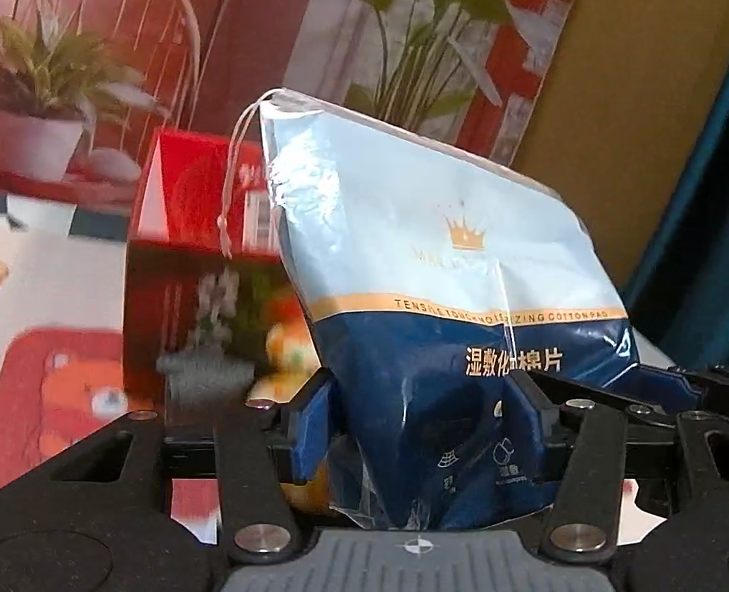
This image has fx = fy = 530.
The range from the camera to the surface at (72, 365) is 342 millimetres.
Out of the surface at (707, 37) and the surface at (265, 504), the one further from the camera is the surface at (707, 37).
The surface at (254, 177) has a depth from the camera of 500 millimetres.
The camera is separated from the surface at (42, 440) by 278 millimetres.
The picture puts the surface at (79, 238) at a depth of 483 millimetres.
